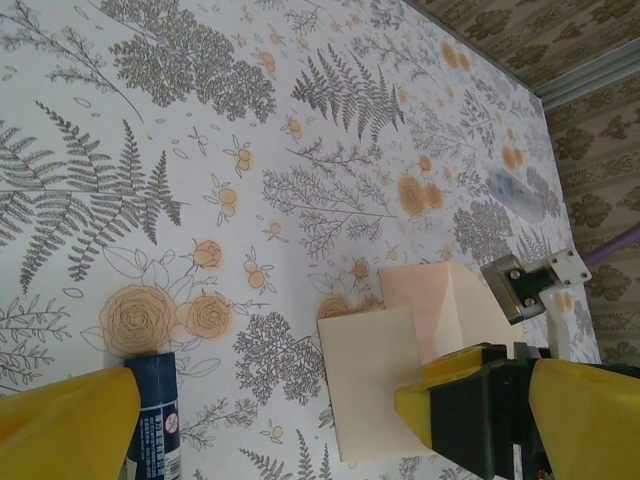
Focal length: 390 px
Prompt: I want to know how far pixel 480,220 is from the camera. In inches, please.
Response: Pixel 480,220 sits about 19.7 in away.

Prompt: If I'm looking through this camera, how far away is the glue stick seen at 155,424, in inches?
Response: I'd say 7.5 in.

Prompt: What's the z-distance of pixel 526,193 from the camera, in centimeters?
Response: That's 59.4 cm.

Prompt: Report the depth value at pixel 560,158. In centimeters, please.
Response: 80.2 cm.

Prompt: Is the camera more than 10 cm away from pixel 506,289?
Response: Yes

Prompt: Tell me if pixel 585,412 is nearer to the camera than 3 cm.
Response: No

